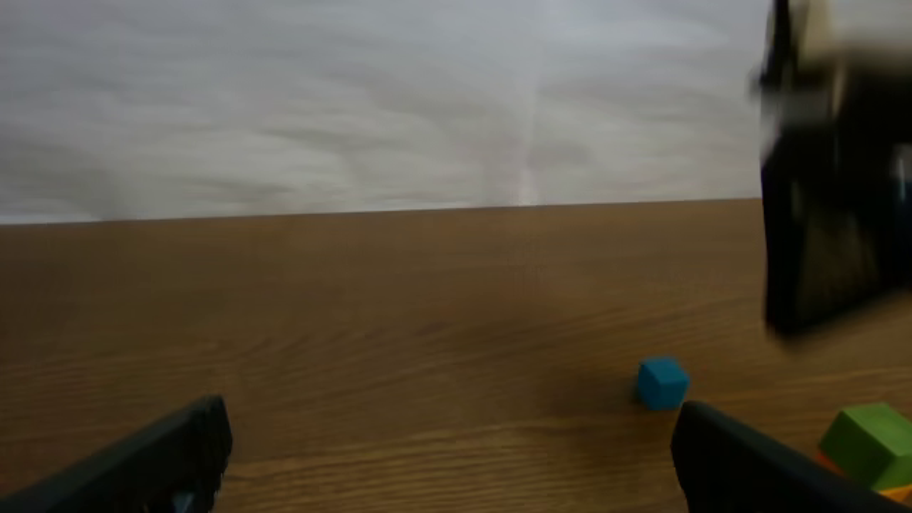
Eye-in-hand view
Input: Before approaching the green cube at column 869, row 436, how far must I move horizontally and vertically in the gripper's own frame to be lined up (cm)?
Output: In gripper coordinates, pointing the fingers straight at the green cube at column 869, row 436 calls for a shift of 18.8 cm right and 9.2 cm down.
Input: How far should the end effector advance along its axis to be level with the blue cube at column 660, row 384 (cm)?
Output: The fingertips would come level with the blue cube at column 660, row 384 after a forward move of 19.7 cm.
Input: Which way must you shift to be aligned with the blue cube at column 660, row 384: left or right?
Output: Aligning the TCP with the blue cube at column 660, row 384 requires a shift to the right.
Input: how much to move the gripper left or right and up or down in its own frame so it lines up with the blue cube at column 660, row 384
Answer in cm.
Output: To line the gripper up with the blue cube at column 660, row 384 in its own frame, it should move 14.3 cm right and 15.7 cm down.
